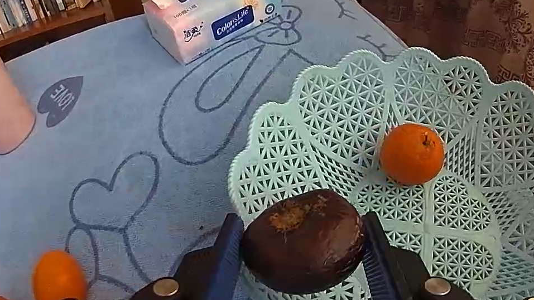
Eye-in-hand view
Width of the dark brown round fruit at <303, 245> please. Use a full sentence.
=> For the dark brown round fruit at <303, 245>, the width is 3.9 cm.
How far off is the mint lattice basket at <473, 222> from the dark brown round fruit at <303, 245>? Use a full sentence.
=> Measured point to point, the dark brown round fruit at <303, 245> and the mint lattice basket at <473, 222> are 14.4 cm apart.
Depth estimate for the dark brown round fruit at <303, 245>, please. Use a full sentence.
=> From the viewpoint of this photo, the dark brown round fruit at <303, 245> is 9.8 cm away.
